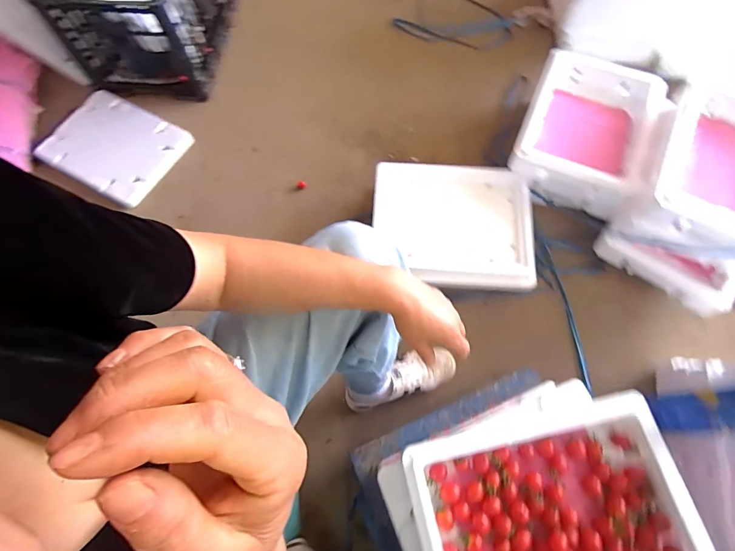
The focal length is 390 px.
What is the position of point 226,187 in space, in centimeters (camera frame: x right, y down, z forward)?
(-38.5, -23.9, 106.7)

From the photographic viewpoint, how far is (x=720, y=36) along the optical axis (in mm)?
1122

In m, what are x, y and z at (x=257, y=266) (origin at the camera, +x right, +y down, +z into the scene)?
(-0.117, -0.010, 0.417)

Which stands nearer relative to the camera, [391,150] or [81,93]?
[391,150]

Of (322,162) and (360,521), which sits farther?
(322,162)

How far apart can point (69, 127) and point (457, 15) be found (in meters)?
1.287

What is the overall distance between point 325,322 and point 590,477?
42.3 cm

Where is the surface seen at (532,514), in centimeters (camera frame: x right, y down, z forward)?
(22.0, 31.8, 52.1)

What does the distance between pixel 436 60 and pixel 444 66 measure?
1.35 inches

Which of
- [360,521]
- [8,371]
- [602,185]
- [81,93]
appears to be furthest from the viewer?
[81,93]

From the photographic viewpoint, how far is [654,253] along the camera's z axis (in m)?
0.818

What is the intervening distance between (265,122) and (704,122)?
1.065 m

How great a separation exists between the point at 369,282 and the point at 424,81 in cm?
98.5

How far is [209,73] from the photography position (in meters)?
1.172

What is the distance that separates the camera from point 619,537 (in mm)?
506

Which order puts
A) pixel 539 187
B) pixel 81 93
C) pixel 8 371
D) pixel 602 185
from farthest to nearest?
pixel 81 93 → pixel 539 187 → pixel 602 185 → pixel 8 371

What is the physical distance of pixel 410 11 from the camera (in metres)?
1.362

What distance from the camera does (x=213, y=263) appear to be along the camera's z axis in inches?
15.59

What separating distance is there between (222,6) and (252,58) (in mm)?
184

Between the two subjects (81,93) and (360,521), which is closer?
(360,521)

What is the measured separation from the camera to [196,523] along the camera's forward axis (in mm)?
136

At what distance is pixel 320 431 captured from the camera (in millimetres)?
820

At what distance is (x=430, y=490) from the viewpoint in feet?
1.771
